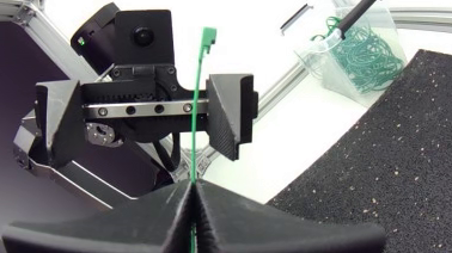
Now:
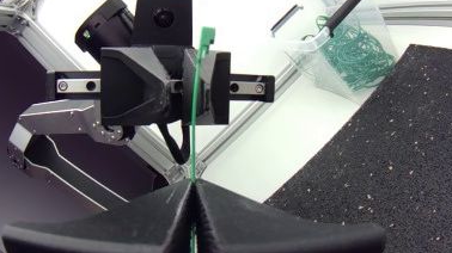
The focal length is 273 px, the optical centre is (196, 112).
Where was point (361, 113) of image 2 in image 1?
[369, 117]
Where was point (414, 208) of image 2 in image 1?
[418, 214]
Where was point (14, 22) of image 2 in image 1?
[21, 12]
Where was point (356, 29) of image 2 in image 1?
[367, 31]
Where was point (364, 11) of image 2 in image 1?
[374, 13]
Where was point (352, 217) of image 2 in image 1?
[356, 220]
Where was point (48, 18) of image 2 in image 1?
[55, 10]
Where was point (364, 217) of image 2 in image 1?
[368, 221]
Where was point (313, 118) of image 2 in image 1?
[320, 119]
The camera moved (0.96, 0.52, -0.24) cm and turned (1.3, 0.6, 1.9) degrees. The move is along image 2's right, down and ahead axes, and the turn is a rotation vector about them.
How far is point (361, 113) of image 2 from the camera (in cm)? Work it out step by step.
Same point in image 1: (369, 117)
Lens distortion: too large to triangulate
Estimated depth ≈ 42.0 cm
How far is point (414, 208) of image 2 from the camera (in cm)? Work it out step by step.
Same point in image 1: (418, 214)
Lens distortion: too large to triangulate
Estimated depth ≈ 22.6 cm
